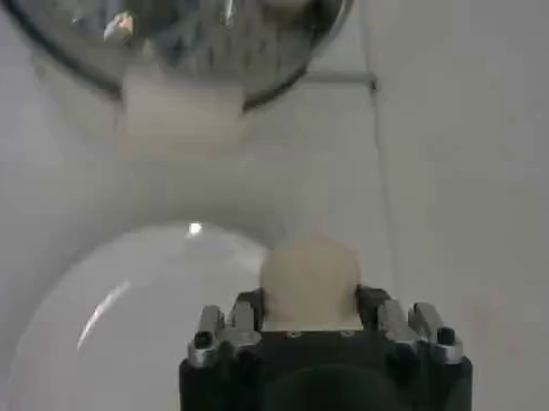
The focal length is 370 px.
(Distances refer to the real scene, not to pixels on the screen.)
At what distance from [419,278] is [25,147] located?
0.497 metres

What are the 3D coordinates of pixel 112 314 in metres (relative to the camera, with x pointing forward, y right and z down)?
(0.381, -0.166, 0.112)

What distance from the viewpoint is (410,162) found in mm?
512

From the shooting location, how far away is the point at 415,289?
1.647 feet

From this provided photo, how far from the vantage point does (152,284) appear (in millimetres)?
400

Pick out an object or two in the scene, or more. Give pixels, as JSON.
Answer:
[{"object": "steamer", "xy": [181, 38]}]

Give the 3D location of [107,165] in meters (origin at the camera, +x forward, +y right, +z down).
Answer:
(0.408, -0.181, -0.043)

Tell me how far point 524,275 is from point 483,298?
0.060 meters

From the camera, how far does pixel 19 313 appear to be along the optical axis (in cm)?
35.5

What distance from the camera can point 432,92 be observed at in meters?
0.478

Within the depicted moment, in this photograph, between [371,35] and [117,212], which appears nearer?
[117,212]

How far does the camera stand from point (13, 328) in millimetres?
351

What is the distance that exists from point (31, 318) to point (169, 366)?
0.459ft

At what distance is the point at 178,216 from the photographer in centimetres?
42.5

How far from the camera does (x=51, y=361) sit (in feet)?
1.162

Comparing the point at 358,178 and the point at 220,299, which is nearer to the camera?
the point at 220,299

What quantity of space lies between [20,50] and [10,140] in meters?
0.100

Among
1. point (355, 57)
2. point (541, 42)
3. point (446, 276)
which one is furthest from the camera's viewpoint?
point (355, 57)
